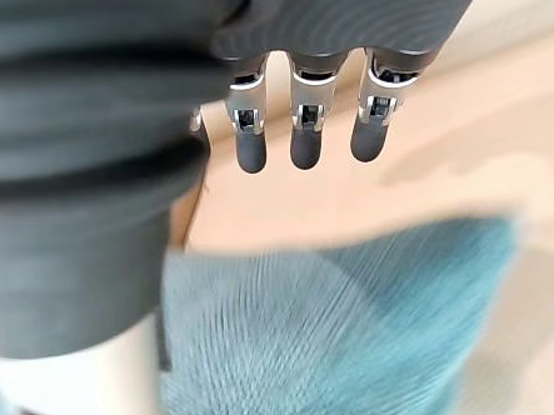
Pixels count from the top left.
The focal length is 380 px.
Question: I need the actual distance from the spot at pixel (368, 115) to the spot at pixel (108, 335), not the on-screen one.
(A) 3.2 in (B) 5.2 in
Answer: (B) 5.2 in

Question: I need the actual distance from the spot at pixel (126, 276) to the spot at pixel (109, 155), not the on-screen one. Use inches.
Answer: 0.8 in

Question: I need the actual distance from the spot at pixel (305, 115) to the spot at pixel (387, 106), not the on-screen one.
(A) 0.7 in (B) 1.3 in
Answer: (B) 1.3 in

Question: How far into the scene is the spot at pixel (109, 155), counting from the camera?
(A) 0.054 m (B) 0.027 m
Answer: (A) 0.054 m

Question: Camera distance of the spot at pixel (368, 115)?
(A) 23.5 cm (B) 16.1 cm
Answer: (B) 16.1 cm

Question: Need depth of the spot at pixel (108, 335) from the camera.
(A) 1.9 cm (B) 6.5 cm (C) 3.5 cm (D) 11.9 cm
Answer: (B) 6.5 cm

